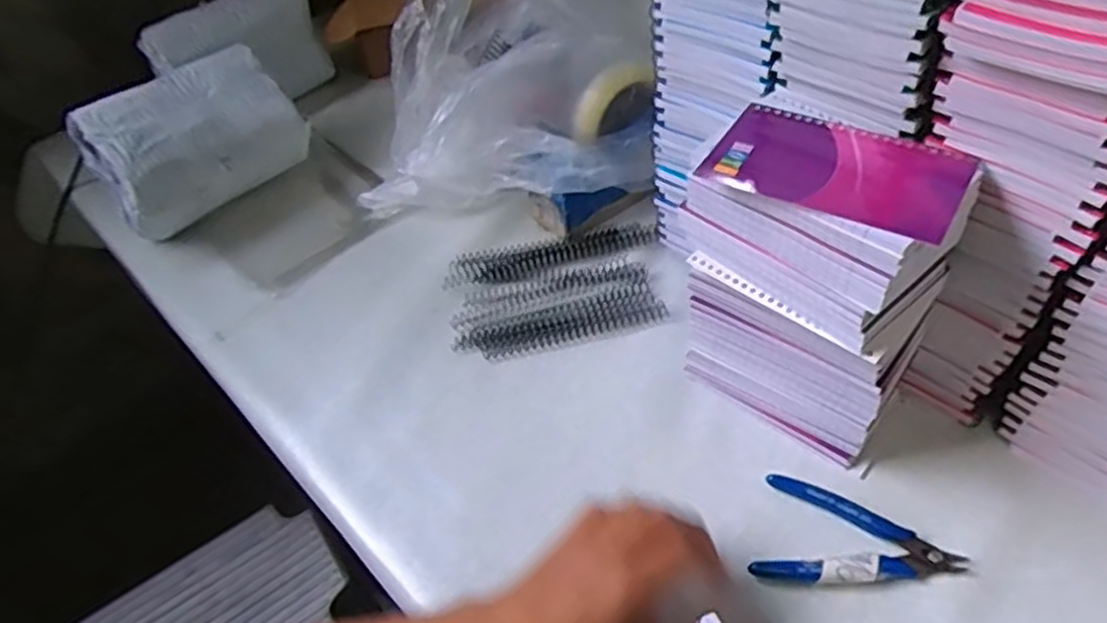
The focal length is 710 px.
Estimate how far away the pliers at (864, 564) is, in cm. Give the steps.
Edge pixels: (766, 476), (968, 569)
Real size parallel to the image plane ≈ 13.7 cm
Size in pixels = sqrt((968 - 766)^2 + (569 - 476)^2) = 222 px
Distance from the camera = focal length * real size / size in pixels = 710 * 13.7 / 222 = 43.8 cm
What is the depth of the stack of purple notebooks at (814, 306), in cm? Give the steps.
Edge pixels: (951, 150), (834, 462)
Real size parallel to the image plane ≈ 21.9 cm
Size in pixels = sqrt((951 - 834)^2 + (462 - 150)^2) = 333 px
Distance from the camera = focal length * real size / size in pixels = 710 * 21.9 / 333 = 46.7 cm
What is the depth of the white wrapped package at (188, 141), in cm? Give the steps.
Edge pixels: (101, 179), (274, 80)
Real size parallel to the image plane ≈ 19.0 cm
Size in pixels = sqrt((274 - 101)^2 + (179 - 80)^2) = 199 px
Distance from the camera = focal length * real size / size in pixels = 710 * 19.0 / 199 = 67.8 cm
